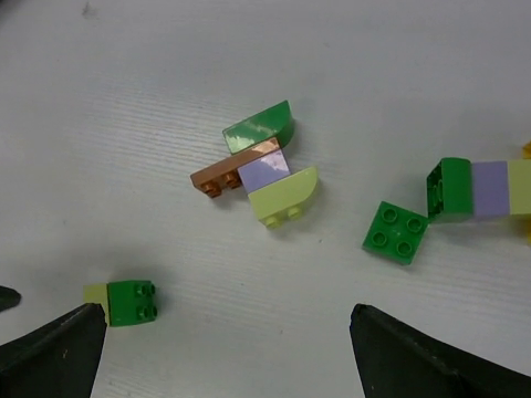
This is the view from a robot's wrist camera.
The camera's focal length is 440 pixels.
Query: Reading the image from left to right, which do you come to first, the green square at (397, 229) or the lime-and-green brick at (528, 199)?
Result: The green square
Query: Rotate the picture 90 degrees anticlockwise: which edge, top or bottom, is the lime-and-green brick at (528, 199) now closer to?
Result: Top
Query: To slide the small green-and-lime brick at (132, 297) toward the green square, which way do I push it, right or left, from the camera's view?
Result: Right
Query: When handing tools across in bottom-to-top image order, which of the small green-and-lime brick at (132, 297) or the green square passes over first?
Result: The small green-and-lime brick
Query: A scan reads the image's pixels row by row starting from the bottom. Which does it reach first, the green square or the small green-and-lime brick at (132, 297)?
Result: The small green-and-lime brick
